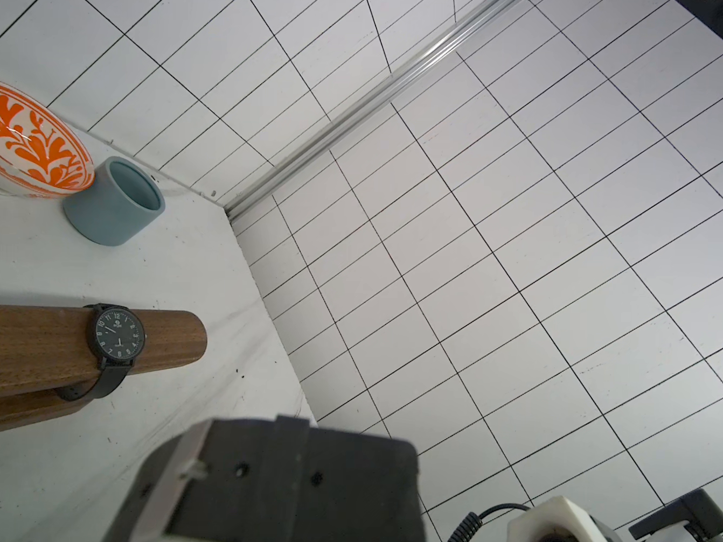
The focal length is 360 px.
[INFO] the blue-grey cup near (121, 203) measured length: 3.9 inches
[INFO] Distance (the watch near (114, 326), the blue-grey cup near (121, 203)): 7.3 inches
[INFO] the blue-grey cup near (121, 203) depth estimate: 15.8 inches
